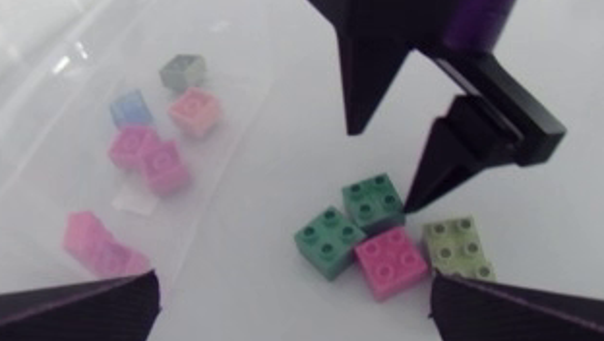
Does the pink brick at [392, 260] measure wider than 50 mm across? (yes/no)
no
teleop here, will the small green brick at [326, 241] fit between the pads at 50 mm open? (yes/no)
yes
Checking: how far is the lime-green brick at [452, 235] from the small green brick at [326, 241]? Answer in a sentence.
The distance separating the lime-green brick at [452, 235] and the small green brick at [326, 241] is roughly 73 mm.
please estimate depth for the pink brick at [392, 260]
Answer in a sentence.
The pink brick at [392, 260] lies at roughly 238 mm from the camera.
